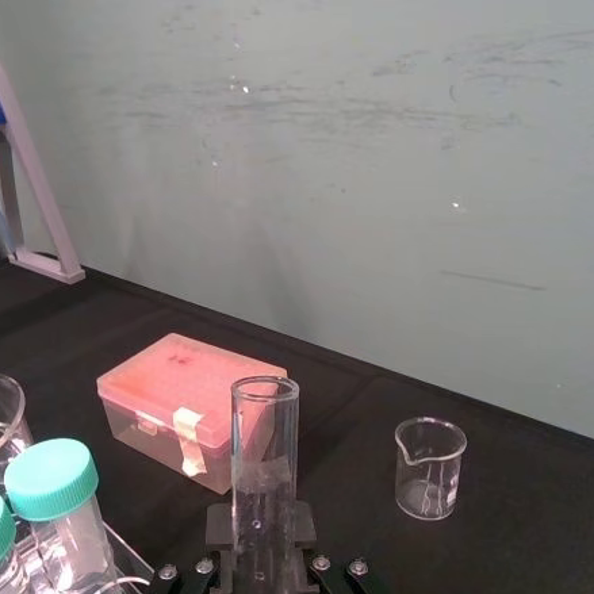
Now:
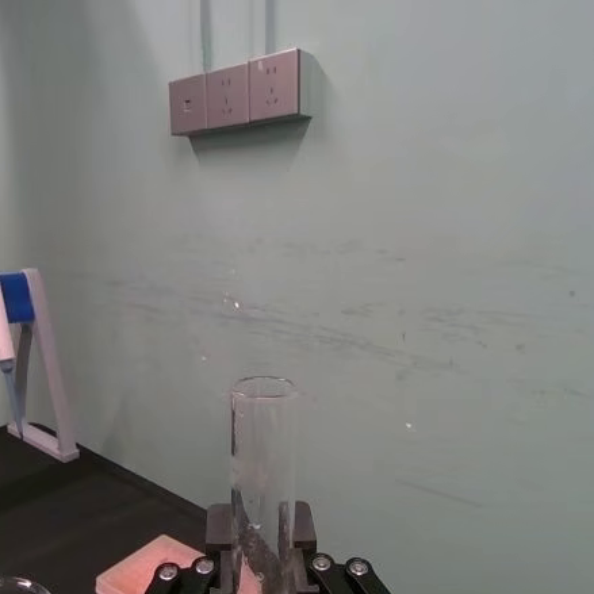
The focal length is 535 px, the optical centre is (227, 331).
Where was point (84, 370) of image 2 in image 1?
[91, 200]
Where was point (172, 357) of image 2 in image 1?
[180, 169]
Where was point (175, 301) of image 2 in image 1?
[175, 98]
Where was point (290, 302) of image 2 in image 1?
[308, 73]
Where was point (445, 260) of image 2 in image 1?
out of view
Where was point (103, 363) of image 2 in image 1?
[109, 189]
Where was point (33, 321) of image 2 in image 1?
[4, 124]
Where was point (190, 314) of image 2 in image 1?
[193, 112]
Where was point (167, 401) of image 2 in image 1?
[181, 220]
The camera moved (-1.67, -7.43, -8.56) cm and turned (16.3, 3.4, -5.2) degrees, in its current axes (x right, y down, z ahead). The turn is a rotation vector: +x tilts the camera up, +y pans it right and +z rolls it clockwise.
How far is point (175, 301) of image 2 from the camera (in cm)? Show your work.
In image 1: (175, 98)
Lens distortion: small
Corrected for the turn = (175, 98) rotated by (-16.3, -3.4, 5.2) degrees = (161, 257)
Disparity in y = 257 - 301 = -44 px
Pixels from centre = 257 - 331 = -74 px
Depth = (focal length · move down - pixels from centre · move ahead) / disparity = (535 · (-7.43) - (-74) · (-8.56)) / (-44) = (-3975.05 - 633.44) / (-44) = -4608.49 / (-44) = 104.7 cm
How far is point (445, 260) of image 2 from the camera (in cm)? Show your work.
In image 1: out of view, so can't triangulate
Estimated depth ≈ 68.0 cm
